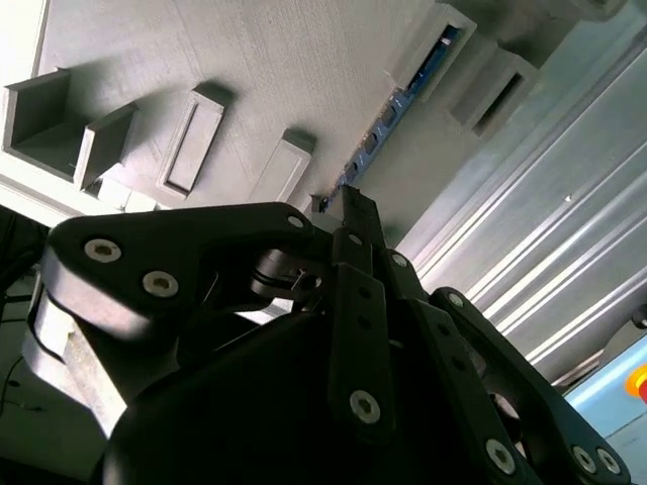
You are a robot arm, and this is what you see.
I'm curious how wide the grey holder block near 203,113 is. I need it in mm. Roughly 17 mm.
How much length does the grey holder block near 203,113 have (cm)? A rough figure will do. Best guess, 6 cm.
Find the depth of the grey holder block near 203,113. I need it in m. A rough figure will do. Around 0.19 m.
